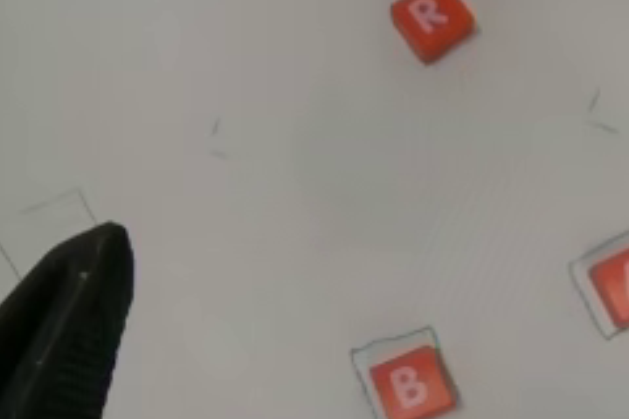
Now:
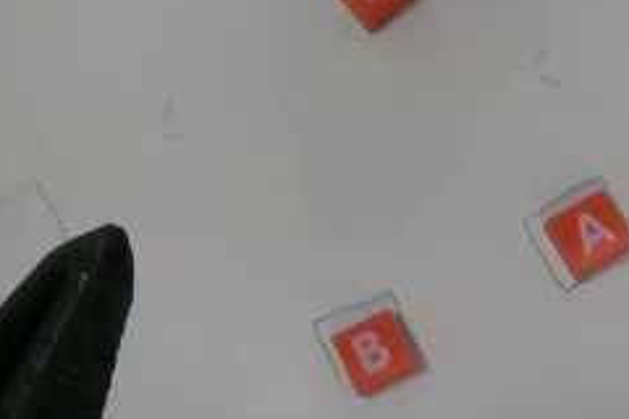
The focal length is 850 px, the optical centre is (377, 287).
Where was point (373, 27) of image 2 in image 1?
[428, 59]
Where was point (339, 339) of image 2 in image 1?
[376, 371]
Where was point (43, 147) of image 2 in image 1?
[86, 157]
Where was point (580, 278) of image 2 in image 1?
[621, 327]
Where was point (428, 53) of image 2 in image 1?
[481, 89]
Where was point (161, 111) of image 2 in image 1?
[208, 128]
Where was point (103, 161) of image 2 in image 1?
[146, 175]
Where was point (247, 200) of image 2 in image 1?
[290, 224]
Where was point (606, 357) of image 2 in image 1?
out of view
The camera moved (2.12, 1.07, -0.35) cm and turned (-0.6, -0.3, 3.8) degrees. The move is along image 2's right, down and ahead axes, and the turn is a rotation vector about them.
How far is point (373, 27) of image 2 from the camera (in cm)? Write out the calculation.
Same point in image 1: (428, 59)
Lens distortion: small
Without the rotation = (428, 59) rotated by (0.6, 0.3, -3.8) degrees = (417, 46)
Disparity in x = 417 − 373 = 44 px
Pixels from centre = 417 − 377 = 40 px
Depth = (focal length × move right − pixels from centre × move ahead) / disparity = (850 × 2.12 − 40 × (-0.35)) / 44 = (1802 − (-14)) / 44 = 1816 / 44 = 41.3 cm
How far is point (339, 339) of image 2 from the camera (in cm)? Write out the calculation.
Same point in image 1: (376, 371)
Lens distortion: small
Without the rotation = (376, 371) rotated by (0.6, 0.3, -3.8) degrees = (386, 362)
Disparity in x = 386 − 339 = 47 px
Pixels from centre = 386 − 377 = 9 px
Depth = (focal length × move right − pixels from centre × move ahead) / disparity = (850 × 2.12 − 9 × (-0.35)) / 47 = (1802 − (-3.15)) / 47 = 1805.15 / 47 = 38.4 cm
